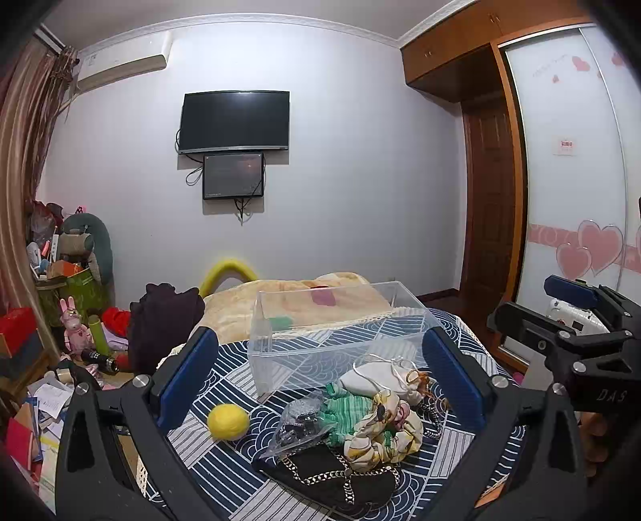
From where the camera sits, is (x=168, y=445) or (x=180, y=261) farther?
(x=180, y=261)

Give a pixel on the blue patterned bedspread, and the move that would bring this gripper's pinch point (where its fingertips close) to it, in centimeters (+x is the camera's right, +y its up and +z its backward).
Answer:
(224,384), offset (-13.1, -13.7, -15.7)

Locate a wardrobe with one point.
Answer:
(577,180)

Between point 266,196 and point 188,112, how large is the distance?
80.0cm

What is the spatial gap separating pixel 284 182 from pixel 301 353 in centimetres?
147.1

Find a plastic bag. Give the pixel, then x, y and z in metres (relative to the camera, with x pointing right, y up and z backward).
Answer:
(298,420), at (-0.021, -0.152, -0.195)

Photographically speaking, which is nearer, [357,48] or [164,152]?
[164,152]

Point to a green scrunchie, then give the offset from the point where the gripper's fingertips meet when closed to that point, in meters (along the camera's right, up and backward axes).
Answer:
(341, 405), offset (0.021, -0.115, -0.090)

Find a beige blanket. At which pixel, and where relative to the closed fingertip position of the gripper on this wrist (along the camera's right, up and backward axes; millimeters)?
(301,296), offset (-33, -28, -278)

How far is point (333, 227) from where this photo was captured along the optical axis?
1.758 metres

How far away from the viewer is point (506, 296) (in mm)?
1127

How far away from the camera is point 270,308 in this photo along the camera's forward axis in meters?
0.404

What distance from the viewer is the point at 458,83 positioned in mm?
1470

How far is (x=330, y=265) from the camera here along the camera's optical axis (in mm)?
1818

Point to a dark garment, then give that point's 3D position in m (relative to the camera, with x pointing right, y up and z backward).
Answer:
[164, 320], at (-0.499, -0.196, -0.653)

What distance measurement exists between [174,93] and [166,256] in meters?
1.146

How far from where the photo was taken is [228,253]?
155.9 cm

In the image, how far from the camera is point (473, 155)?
6.142ft

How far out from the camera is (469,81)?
137.4 cm

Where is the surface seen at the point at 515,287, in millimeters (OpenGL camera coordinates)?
(1113, -164, -1078)

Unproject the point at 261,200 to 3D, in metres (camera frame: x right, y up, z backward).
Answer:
(-0.392, 0.385, -1.556)

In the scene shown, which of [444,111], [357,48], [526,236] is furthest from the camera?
[444,111]

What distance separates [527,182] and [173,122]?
2191mm
